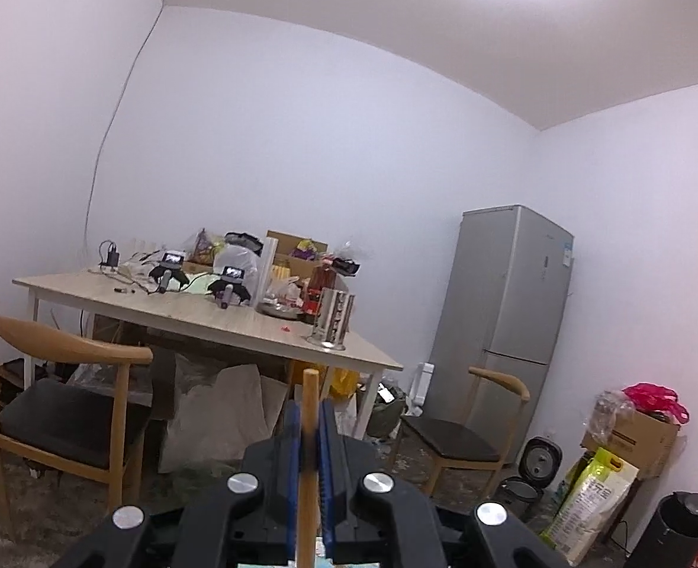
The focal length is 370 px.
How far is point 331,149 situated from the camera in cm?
229.1

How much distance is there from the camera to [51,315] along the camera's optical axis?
4.094 feet

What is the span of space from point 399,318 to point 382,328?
5.63 inches

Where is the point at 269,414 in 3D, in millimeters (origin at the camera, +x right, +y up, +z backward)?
(-352, -583, -1529)

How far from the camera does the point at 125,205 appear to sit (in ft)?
6.423

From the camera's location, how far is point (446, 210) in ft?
8.263

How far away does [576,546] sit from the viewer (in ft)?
3.455

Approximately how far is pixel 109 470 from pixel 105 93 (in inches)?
86.89

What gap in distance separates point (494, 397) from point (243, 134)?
2.234 meters

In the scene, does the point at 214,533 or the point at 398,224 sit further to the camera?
the point at 398,224

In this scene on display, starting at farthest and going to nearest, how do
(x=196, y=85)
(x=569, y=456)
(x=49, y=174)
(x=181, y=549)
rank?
(x=196, y=85) > (x=569, y=456) > (x=49, y=174) > (x=181, y=549)

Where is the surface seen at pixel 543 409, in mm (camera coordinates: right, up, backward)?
(1350, -797, -2115)

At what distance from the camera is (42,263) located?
148.9 centimetres

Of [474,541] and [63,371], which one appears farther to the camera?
[63,371]

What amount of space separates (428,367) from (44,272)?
2.439 metres

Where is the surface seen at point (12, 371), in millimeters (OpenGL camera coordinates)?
(-1528, -353, -1094)

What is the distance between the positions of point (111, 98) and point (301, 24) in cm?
145.2

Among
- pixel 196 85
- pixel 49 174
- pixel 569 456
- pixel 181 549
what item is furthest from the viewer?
pixel 196 85

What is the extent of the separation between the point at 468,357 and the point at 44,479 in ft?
7.314

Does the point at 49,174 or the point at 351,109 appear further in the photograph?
the point at 351,109

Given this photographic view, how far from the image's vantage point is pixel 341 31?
7.398 ft

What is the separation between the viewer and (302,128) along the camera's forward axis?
7.341 ft

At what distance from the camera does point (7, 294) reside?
1182 millimetres
